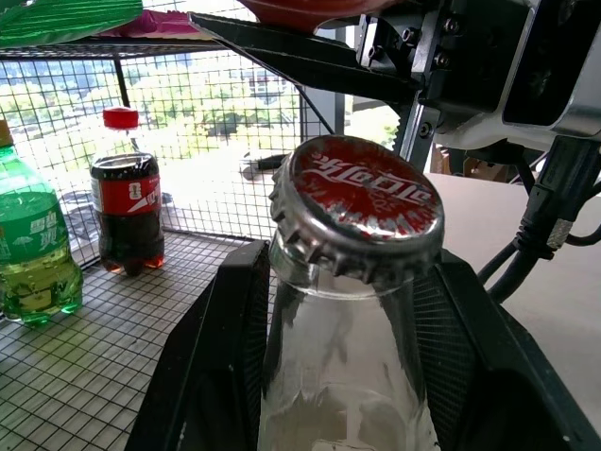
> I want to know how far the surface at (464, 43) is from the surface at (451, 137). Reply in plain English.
Measured in 3D, the distance from the surface at (464, 43) to the surface at (451, 137) is 0.036 m.
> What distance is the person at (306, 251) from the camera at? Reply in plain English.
I don't see the person anywhere in the frame.
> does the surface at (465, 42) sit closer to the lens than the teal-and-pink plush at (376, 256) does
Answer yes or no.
There isn't a teal-and-pink plush in this view.
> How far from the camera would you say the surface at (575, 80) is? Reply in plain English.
The depth at the surface at (575, 80) is 0.100 m.
